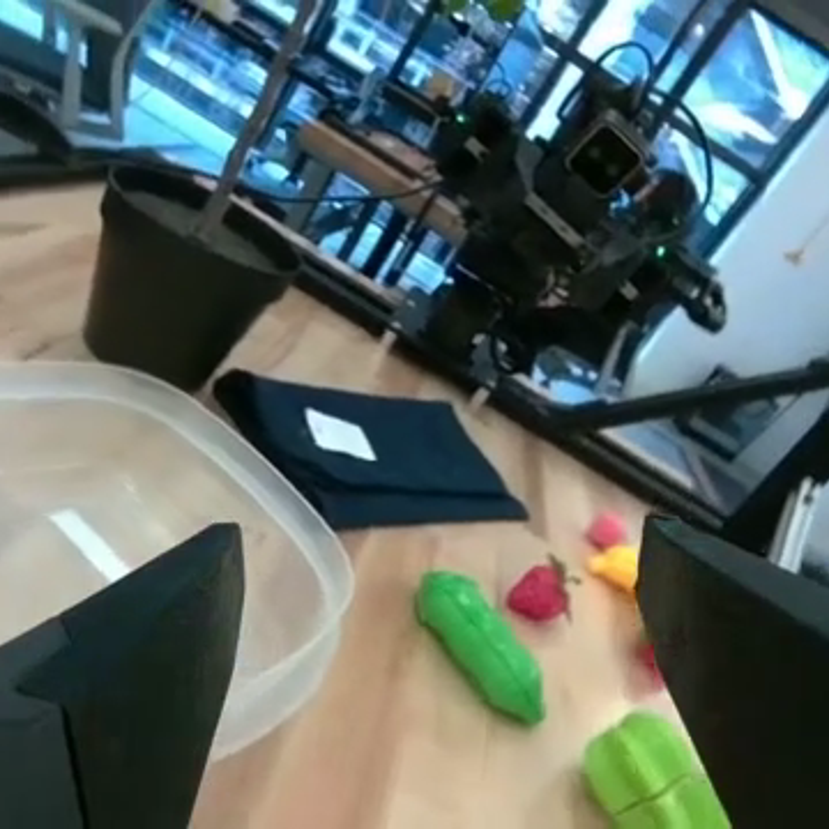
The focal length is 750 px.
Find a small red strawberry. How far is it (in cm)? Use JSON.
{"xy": [540, 590], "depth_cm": 44.7}
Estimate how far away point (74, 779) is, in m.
0.060
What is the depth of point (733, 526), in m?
0.771
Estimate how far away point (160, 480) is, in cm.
35.2
